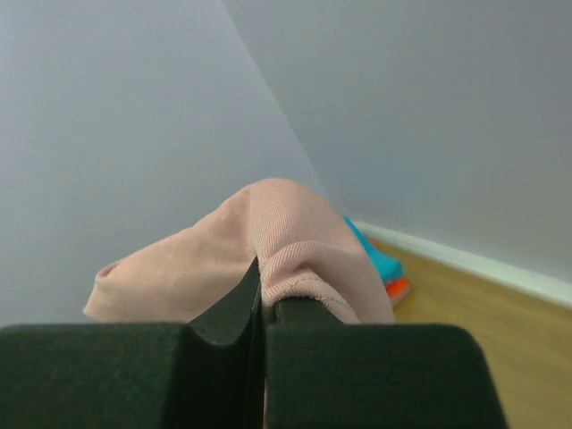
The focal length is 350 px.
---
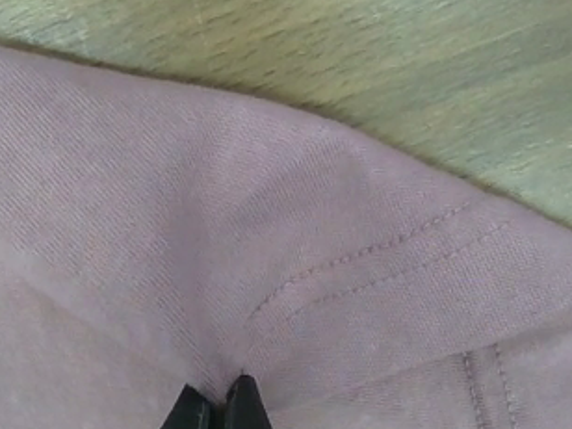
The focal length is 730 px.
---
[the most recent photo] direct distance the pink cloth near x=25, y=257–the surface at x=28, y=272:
0.3 centimetres.
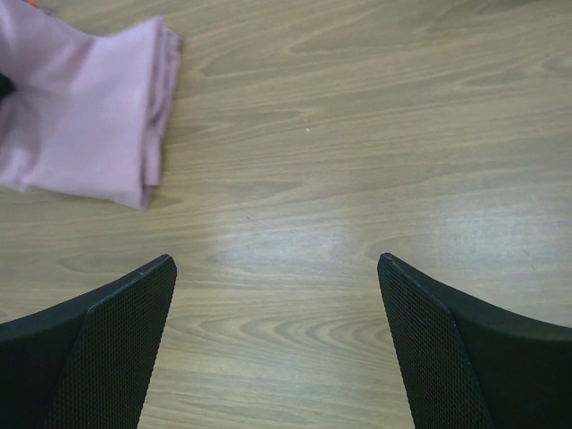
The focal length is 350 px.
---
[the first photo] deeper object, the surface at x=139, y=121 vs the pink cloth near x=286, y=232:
The surface at x=139, y=121.
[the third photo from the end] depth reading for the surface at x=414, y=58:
49.0 centimetres.
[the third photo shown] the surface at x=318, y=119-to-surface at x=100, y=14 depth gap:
14.0 centimetres.
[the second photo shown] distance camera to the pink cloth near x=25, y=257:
14.1 centimetres.
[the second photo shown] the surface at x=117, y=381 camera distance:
15.2 centimetres.
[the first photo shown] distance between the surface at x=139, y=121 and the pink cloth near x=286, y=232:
61.2 centimetres.
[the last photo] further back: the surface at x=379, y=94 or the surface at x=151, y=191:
The surface at x=151, y=191.
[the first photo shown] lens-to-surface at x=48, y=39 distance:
53.1 centimetres.
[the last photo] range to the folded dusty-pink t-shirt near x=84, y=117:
42.2 centimetres.
